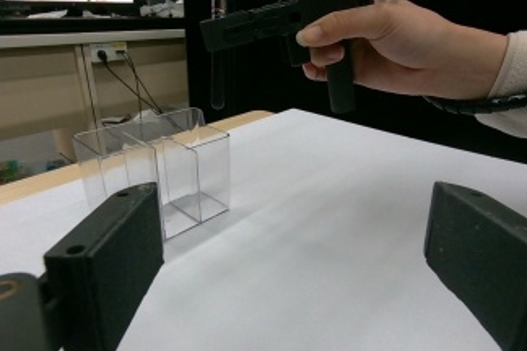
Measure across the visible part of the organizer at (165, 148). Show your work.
Real size ≈ 13.0 cm
Edges: (87, 195), (228, 161)
Size in the image = √((228 - 87)² + (195 - 161)²) = 145 px
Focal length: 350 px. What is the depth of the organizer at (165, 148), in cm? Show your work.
Depth = focal length · real size / size in the image = 350 · 13.0 / 145 = 31.4 cm
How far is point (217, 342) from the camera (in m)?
0.239
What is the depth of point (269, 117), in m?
0.693
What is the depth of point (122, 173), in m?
0.276
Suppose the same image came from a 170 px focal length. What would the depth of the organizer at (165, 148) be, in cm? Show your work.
Depth = focal length · real size / size in the image = 170 · 13.0 / 145 = 15.2 cm
